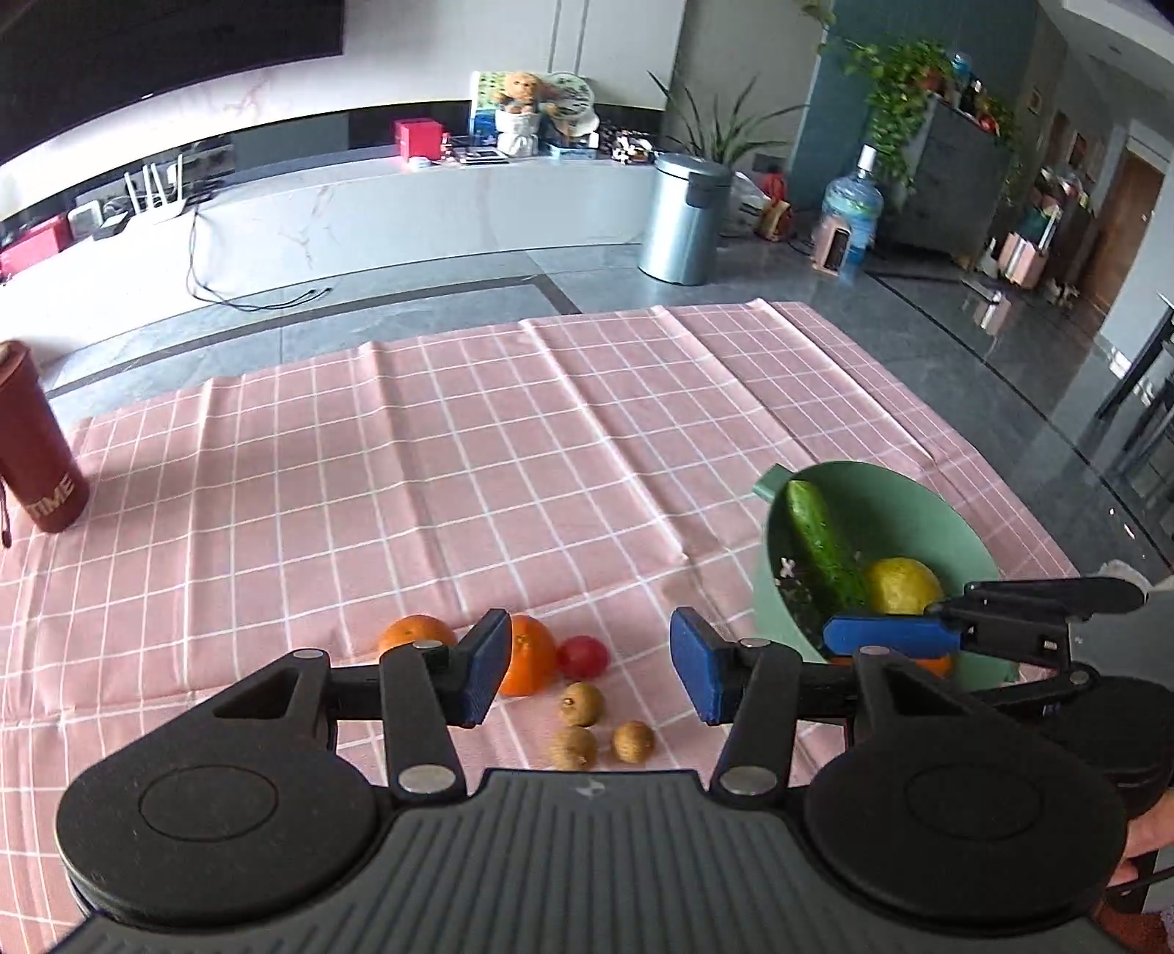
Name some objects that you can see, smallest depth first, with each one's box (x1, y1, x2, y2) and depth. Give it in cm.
1. brown round fruit: [550, 727, 597, 771]; 26.5 cm
2. brown round fruit: [612, 721, 655, 765]; 27.2 cm
3. brown round fruit: [559, 682, 604, 727]; 28.3 cm
4. orange fruit: [379, 614, 457, 655]; 28.6 cm
5. orange fruit: [499, 614, 557, 696]; 28.7 cm
6. red round fruit: [557, 635, 610, 681]; 30.6 cm
7. green cucumber: [785, 480, 868, 621]; 31.9 cm
8. yellow fruit: [865, 557, 944, 615]; 32.4 cm
9. green bowl: [754, 461, 1017, 691]; 38.2 cm
10. pink box: [395, 118, 445, 161]; 140.5 cm
11. teddy bear: [495, 72, 544, 114]; 143.7 cm
12. metal trash can: [639, 153, 732, 285]; 146.5 cm
13. green potted plant: [840, 38, 950, 183]; 172.2 cm
14. green potted plant: [649, 72, 806, 167]; 178.6 cm
15. large water bottle: [822, 145, 883, 266]; 200.7 cm
16. pink box: [998, 233, 1048, 290]; 283.7 cm

